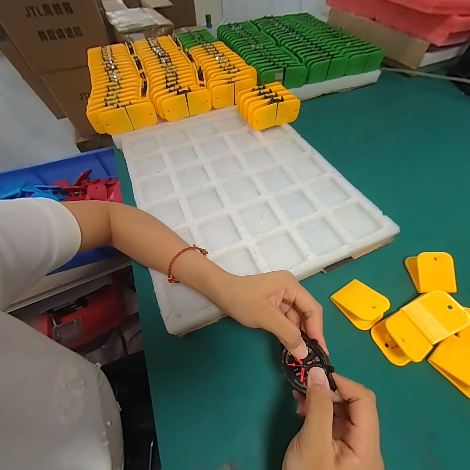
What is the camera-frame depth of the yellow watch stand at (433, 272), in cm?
30.5
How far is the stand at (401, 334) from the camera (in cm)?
25.9
